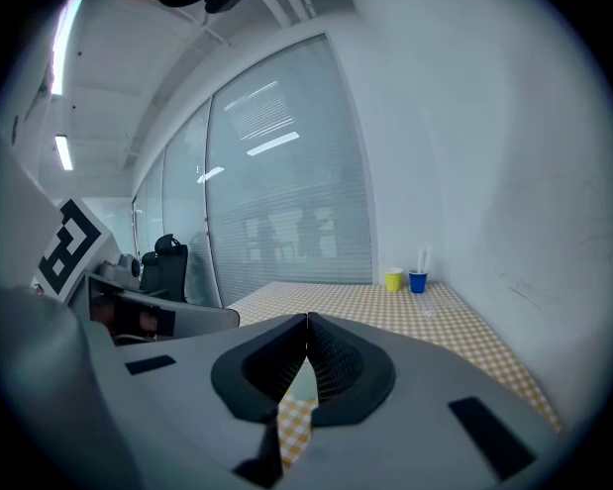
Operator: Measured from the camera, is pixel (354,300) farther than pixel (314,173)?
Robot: No.
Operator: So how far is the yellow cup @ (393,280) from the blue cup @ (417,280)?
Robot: About 0.083 meters.
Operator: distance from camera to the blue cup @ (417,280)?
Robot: About 0.440 meters.
